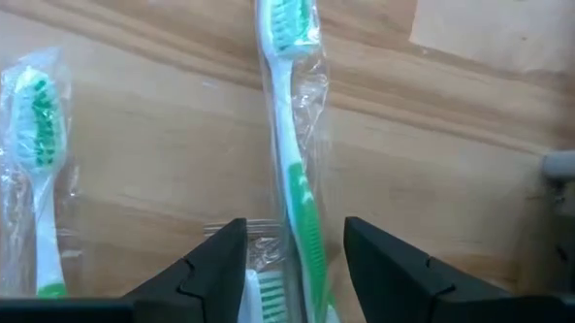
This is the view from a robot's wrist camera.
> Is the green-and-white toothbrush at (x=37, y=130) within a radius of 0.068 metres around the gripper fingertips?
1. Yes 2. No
2
